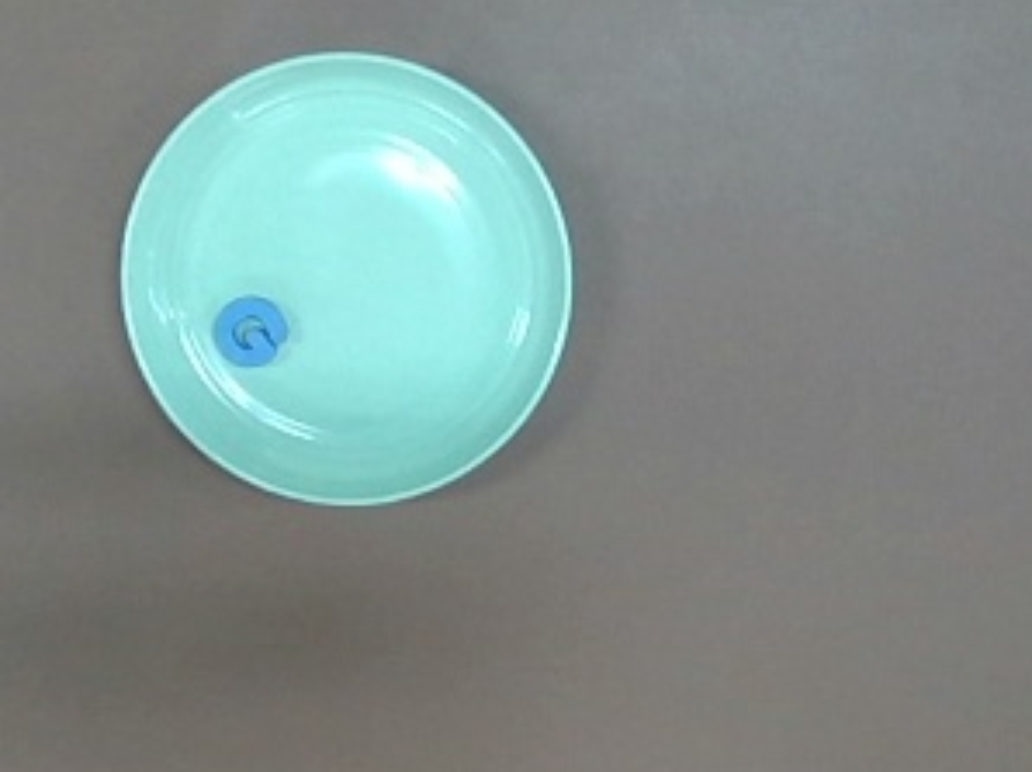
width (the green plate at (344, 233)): 197 mm
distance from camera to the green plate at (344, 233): 605 mm
